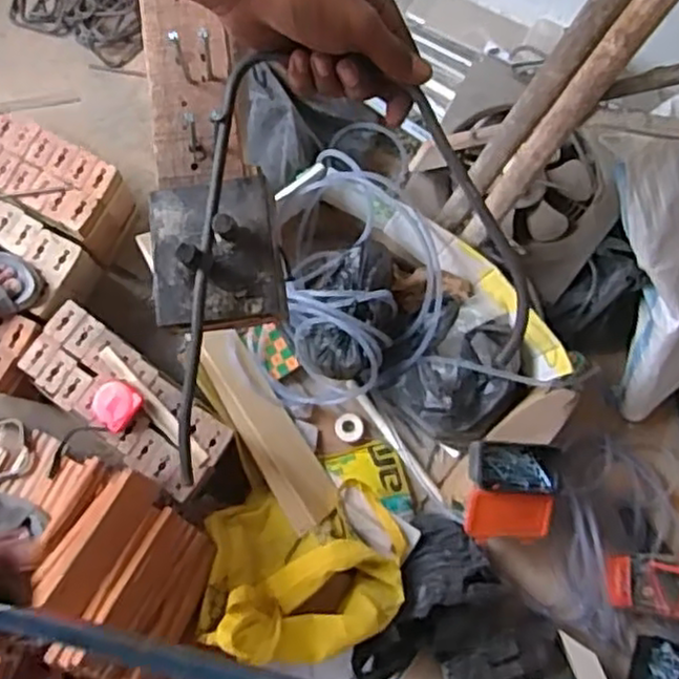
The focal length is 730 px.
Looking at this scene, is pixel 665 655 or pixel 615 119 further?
pixel 665 655

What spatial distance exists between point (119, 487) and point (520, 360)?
2.274 feet

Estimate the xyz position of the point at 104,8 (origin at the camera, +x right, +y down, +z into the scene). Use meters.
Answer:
(-0.486, -0.683, 1.423)

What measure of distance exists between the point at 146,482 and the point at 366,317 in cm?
43.0

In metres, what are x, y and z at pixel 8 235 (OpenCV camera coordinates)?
(-0.545, -0.171, 1.159)

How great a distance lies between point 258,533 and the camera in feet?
4.175

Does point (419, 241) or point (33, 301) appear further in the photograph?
point (419, 241)

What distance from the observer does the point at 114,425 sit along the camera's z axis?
110.1cm

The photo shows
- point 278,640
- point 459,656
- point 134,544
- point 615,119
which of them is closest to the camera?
point 615,119

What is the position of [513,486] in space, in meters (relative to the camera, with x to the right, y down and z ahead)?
(0.279, 0.234, 1.236)

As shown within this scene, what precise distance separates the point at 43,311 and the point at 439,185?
74.3cm

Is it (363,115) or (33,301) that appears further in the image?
(363,115)

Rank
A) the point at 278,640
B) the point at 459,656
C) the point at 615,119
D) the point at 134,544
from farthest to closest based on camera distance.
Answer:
the point at 459,656 > the point at 278,640 > the point at 134,544 > the point at 615,119

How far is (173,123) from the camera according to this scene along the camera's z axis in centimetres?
48.1

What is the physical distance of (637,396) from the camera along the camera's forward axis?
4.582ft

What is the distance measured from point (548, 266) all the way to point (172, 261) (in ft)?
3.523

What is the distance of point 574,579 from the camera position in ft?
4.636

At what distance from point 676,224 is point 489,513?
0.541 m

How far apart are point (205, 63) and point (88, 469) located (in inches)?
31.83

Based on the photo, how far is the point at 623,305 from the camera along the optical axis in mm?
1321

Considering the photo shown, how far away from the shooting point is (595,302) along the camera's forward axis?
52.39 inches

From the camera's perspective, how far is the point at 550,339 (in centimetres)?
124.0

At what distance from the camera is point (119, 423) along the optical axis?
1104 mm
